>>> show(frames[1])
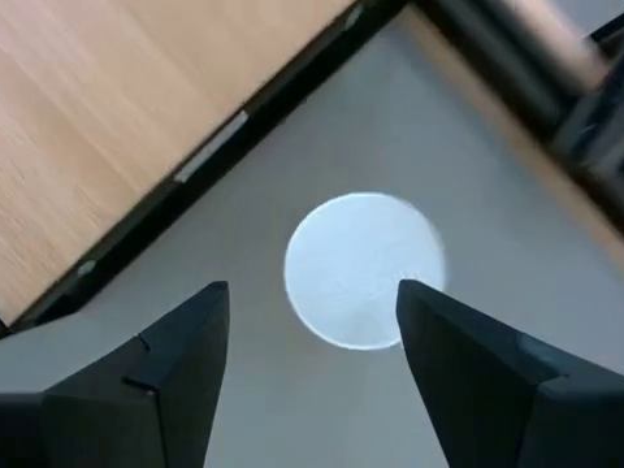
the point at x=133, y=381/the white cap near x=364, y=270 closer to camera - the point at x=133, y=381
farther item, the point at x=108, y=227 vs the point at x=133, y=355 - the point at x=108, y=227
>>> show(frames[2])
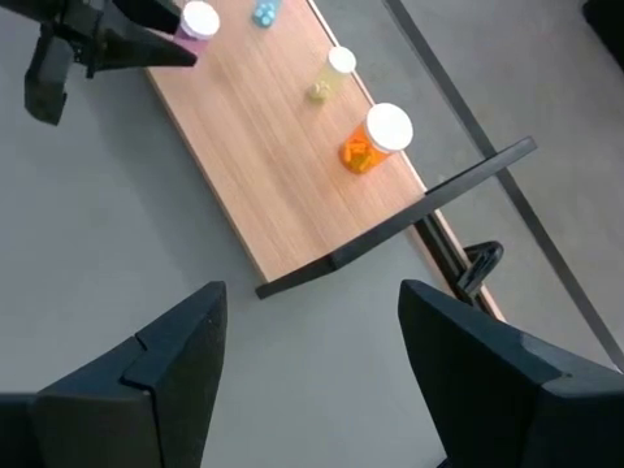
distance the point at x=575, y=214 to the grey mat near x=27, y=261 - 192.0cm
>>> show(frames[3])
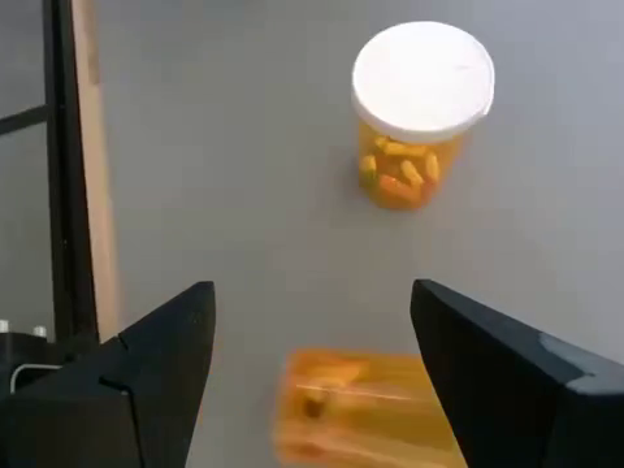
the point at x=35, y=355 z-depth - 13.4cm
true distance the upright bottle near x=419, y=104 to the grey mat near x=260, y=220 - 8.9cm
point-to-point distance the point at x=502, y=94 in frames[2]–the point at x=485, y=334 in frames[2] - 194.4cm
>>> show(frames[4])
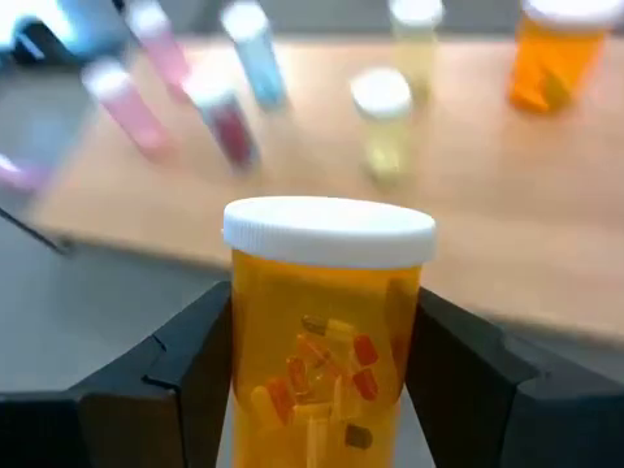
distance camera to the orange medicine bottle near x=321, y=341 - 7.9cm
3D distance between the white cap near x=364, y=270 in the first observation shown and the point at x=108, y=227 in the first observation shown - 10.1cm
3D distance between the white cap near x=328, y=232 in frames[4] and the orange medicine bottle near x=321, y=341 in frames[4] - 2.1cm
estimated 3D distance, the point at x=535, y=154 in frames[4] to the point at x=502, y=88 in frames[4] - 5.3cm
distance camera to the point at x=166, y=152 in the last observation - 29.6cm
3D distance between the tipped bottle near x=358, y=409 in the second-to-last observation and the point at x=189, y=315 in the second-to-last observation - 7.9cm
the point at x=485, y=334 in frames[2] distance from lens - 7.6cm
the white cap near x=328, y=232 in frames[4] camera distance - 7.3cm
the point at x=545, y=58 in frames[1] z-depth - 16.4cm
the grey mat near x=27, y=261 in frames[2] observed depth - 33.9cm
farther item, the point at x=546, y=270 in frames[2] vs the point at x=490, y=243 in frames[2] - the point at x=546, y=270 in frames[2]
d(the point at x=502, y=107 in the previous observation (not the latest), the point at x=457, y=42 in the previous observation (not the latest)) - 7.6cm
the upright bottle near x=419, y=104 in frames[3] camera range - 13.0cm
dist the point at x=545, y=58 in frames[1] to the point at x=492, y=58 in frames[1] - 1.9cm
